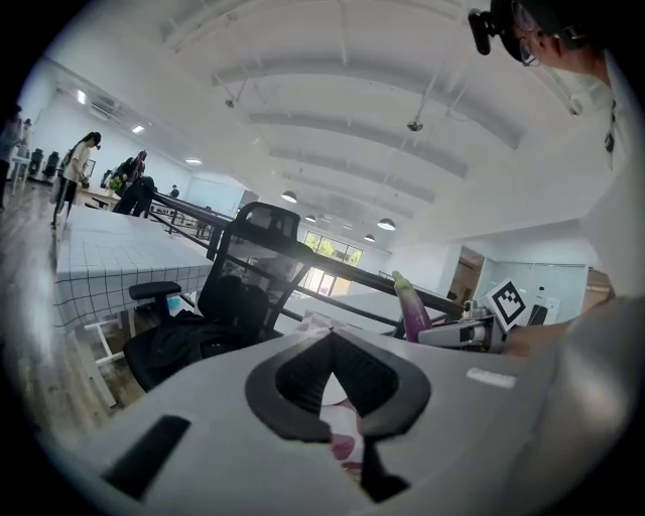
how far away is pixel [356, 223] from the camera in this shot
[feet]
21.4 ft
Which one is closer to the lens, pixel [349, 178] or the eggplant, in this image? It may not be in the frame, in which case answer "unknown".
The eggplant
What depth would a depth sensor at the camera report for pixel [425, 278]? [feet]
12.3 ft
